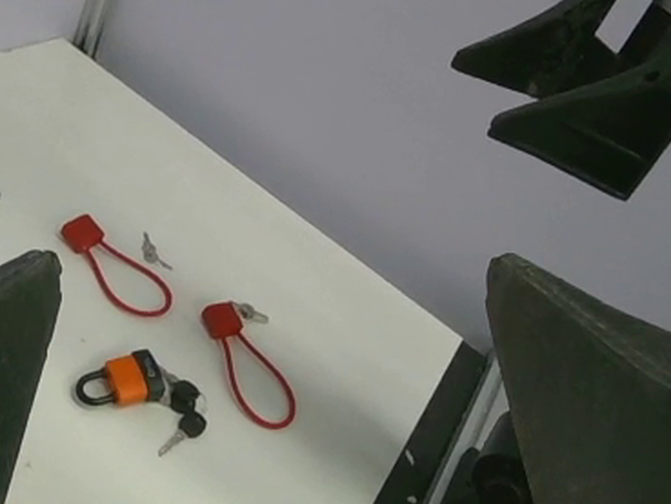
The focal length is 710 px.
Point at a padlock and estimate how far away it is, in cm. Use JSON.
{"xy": [133, 379], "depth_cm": 61.0}
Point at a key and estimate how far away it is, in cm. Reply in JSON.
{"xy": [191, 424], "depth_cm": 61.7}
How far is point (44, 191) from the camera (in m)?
0.774
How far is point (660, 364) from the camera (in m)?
0.088
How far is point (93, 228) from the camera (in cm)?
73.4
